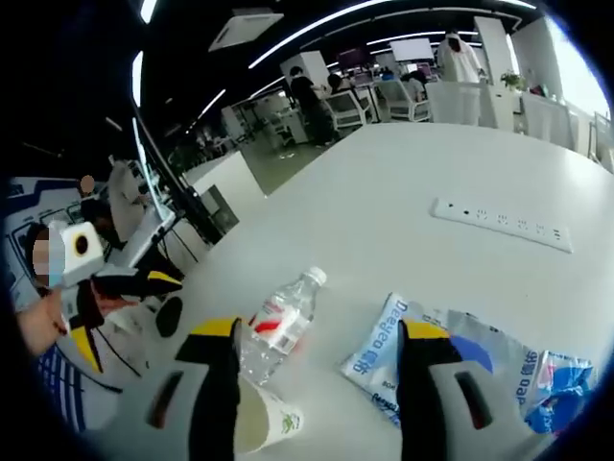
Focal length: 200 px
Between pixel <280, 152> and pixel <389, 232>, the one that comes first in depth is pixel <389, 232>.
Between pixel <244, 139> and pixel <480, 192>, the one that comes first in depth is pixel <480, 192>.
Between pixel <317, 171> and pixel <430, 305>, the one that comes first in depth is pixel <430, 305>.
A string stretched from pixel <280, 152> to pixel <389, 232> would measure 424.6 cm.
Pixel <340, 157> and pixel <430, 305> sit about 55.1 cm from each other.
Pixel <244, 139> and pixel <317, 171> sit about 524.3 cm from each other.
